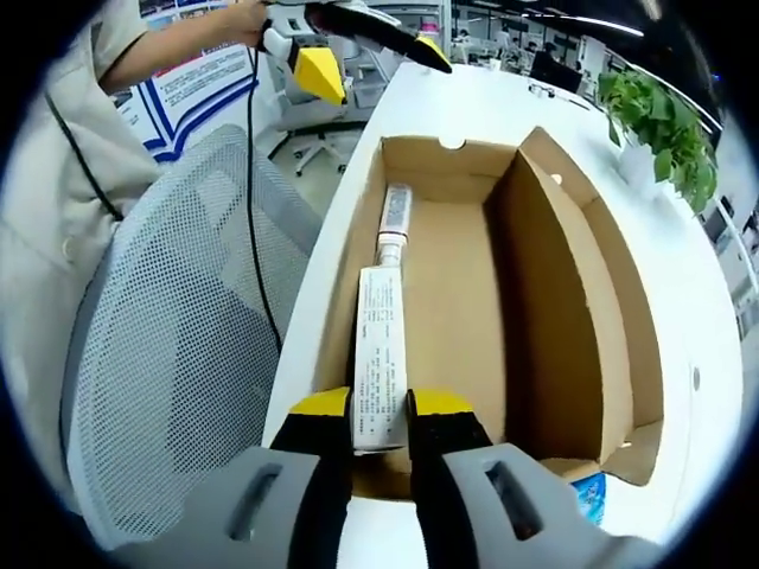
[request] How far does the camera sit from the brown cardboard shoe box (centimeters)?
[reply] 19.3 centimeters
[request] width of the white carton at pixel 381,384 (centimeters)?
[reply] 2.8 centimeters
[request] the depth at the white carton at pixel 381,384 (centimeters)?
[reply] 12.3 centimeters
